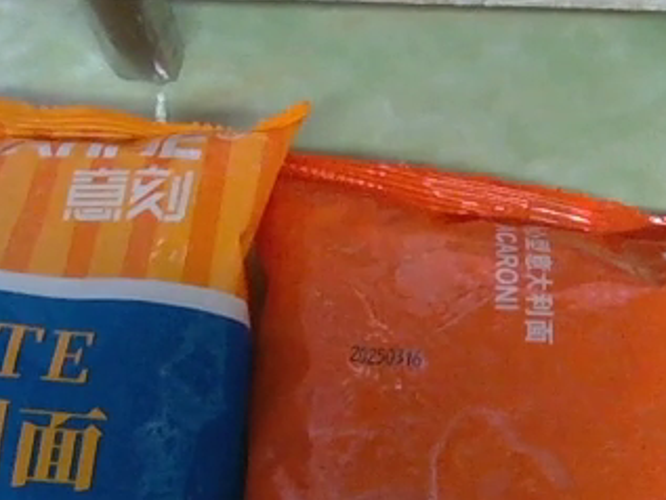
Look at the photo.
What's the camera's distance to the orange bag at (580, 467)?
0.160 metres.
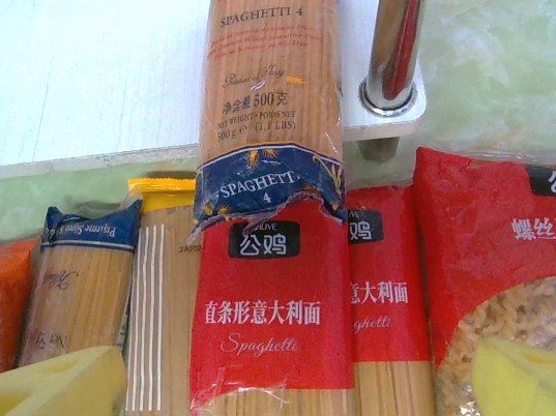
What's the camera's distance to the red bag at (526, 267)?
0.201 metres.
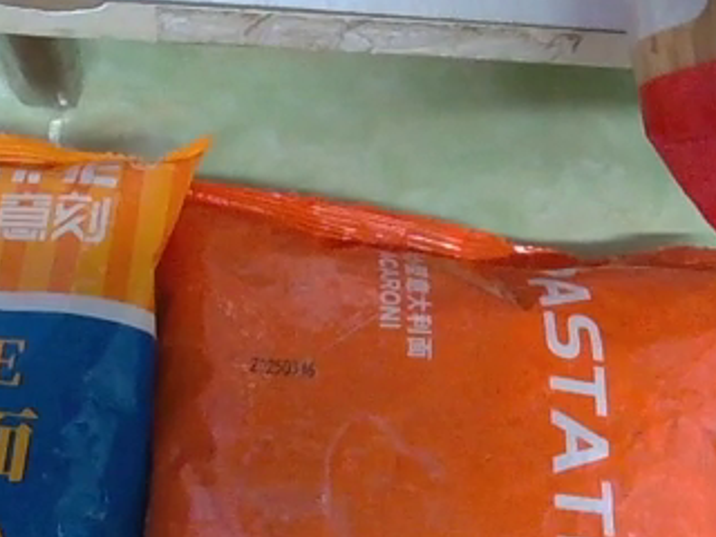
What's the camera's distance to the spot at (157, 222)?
0.218 metres.
